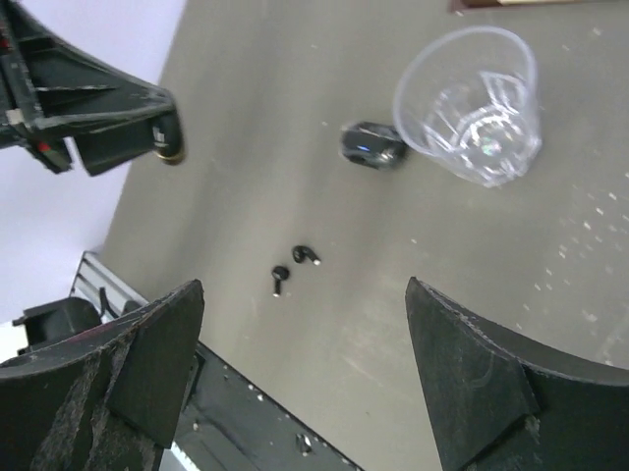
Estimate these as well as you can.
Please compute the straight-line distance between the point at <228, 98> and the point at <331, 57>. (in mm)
Around 172 millimetres
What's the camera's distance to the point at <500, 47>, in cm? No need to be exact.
Around 23 centimetres
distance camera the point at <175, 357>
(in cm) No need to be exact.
Around 11 centimetres
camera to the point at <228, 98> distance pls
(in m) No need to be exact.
Around 0.53 metres
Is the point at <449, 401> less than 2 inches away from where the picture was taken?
Nope
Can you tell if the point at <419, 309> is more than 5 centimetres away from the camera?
Yep
